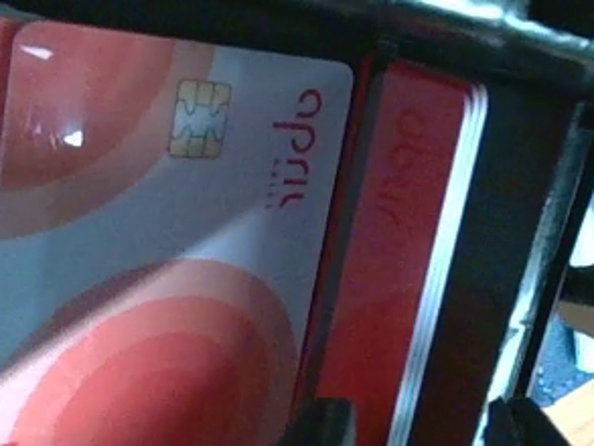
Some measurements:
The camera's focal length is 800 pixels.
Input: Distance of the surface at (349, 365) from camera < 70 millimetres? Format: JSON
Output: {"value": false}
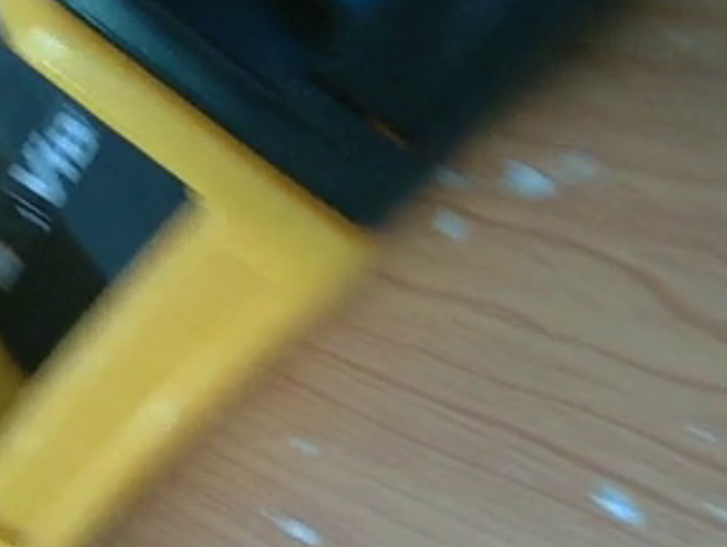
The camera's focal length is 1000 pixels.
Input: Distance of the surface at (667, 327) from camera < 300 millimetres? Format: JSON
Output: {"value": true}
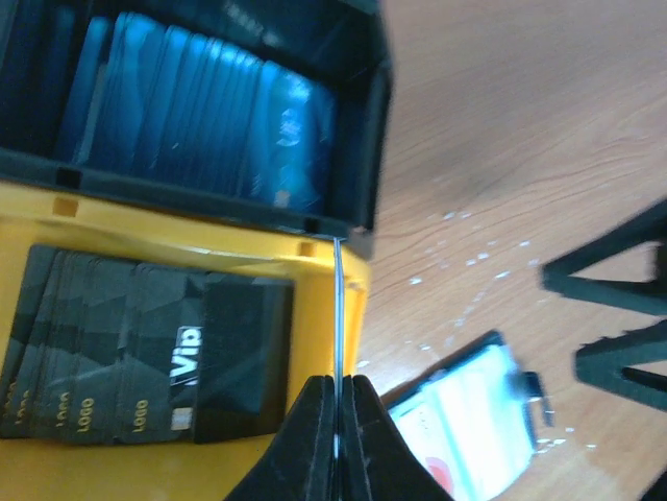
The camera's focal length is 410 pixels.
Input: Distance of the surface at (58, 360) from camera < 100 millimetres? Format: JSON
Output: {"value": false}
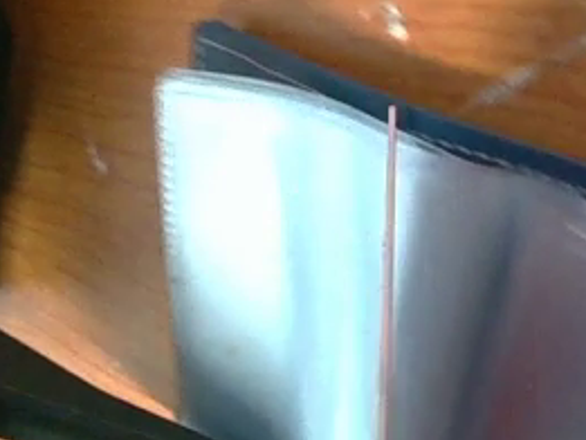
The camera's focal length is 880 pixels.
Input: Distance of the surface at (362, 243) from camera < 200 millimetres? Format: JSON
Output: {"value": true}
